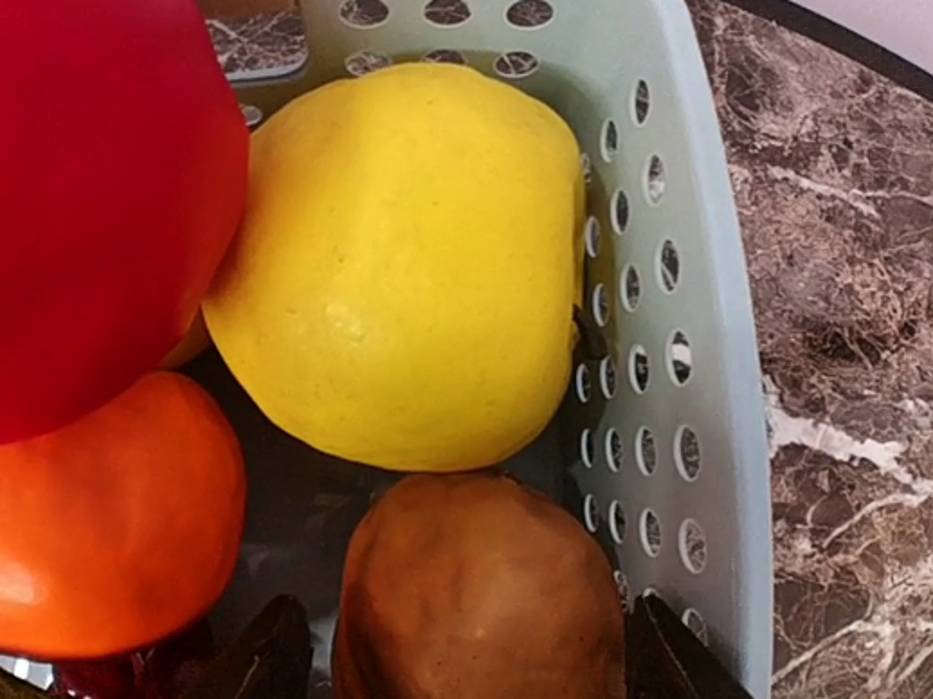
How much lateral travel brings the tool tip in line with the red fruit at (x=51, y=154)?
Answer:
4.0 centimeters to the left
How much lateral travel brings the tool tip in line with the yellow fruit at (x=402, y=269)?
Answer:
0.9 centimeters to the left
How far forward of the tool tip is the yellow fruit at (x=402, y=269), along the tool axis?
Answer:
1.6 centimeters
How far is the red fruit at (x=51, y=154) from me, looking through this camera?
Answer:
4.8 centimeters
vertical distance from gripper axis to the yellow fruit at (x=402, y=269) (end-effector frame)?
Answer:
5.7 centimeters up
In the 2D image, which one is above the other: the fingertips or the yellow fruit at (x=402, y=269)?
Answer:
the yellow fruit at (x=402, y=269)
